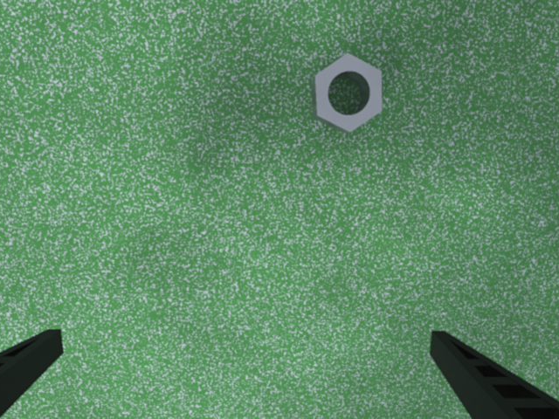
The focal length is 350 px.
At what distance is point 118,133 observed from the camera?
186 millimetres

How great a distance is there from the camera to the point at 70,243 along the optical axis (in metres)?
0.196

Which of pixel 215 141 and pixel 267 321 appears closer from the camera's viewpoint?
pixel 215 141

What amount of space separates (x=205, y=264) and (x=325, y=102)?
0.110 m

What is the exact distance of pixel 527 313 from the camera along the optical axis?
8.46 inches

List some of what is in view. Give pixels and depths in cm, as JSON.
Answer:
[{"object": "nut", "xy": [365, 85], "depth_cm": 17.4}]

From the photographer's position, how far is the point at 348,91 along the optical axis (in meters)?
0.186

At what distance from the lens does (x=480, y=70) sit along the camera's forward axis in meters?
0.187

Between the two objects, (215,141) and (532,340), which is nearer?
(215,141)

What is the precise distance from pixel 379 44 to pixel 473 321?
0.561 ft

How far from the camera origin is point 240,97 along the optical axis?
185mm

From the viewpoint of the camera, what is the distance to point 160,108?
0.185 meters

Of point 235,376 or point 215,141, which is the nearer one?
point 215,141

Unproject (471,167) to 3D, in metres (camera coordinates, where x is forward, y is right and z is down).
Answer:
(0.196, 0.107, -0.024)

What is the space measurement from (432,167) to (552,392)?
0.171 m

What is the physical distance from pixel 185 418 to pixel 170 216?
12.9cm

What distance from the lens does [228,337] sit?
211 mm

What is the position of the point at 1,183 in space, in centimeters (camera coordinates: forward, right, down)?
(18.9, -14.9, -1.4)
